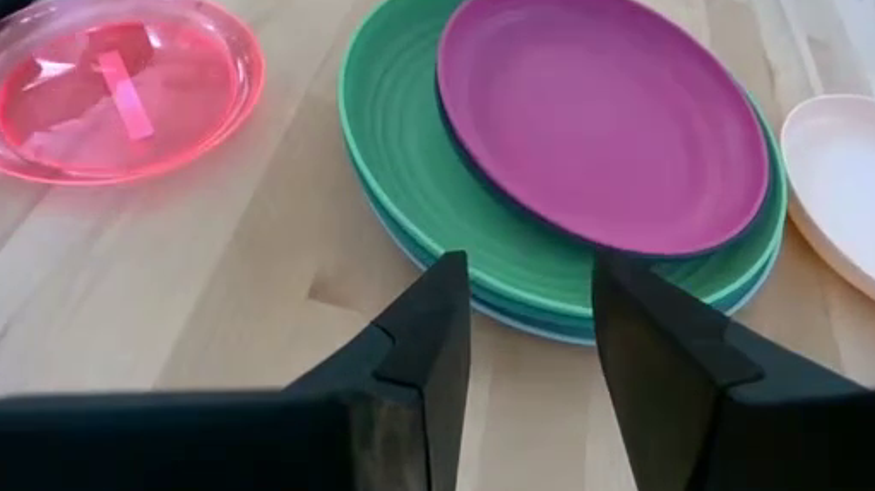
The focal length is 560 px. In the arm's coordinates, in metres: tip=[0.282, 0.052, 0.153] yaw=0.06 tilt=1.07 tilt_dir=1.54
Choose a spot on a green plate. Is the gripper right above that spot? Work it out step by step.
Green plate: at (528, 262)
Going straight down, the gripper lands at: (432, 479)
Error right in the picture ≈ 0.034 m
Error up in the picture ≈ 0.084 m
Picture right, in the arm's axes = (cos(yaw), sin(yaw)) = (cos(0.06), sin(0.06)) = (0.998, 0.060)
Picture up, in the arm's axes = (-sin(yaw), cos(yaw)) = (-0.060, 0.998)
Move = error right * picture right + error up * picture up = 0.034 * (0.998, 0.060) + 0.084 * (-0.060, 0.998) = (0.029, 0.086) m
Target = tip + move = (0.282, 0.052) + (0.029, 0.086) = (0.311, 0.138) m
Distance to move = sqrt(0.029^2 + 0.086^2) = 0.091 m
Lined up (within 0.02 m)? 0.091 >= 0.02, so no
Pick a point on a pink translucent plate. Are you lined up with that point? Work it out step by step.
Pink translucent plate: at (101, 88)
Going straight down, the gripper lands at: (432, 479)
Error right in the picture ≈ -0.201 m
Error up in the picture ≈ 0.188 m
Picture right, in the arm's axes = (cos(yaw), sin(yaw)) = (cos(0.06), sin(0.06)) = (0.998, 0.060)
Picture up, in the arm's axes = (-sin(yaw), cos(yaw)) = (-0.060, 0.998)
Move = error right * picture right + error up * picture up = -0.201 * (0.998, 0.060) + 0.188 * (-0.060, 0.998) = (-0.212, 0.176) m
Target = tip + move = (0.282, 0.052) + (-0.212, 0.176) = (0.070, 0.228) m
Distance to move = sqrt((-0.212)^2 + 0.176^2) = 0.276 m
Lined up (within 0.02 m)? 0.276 >= 0.02, so no
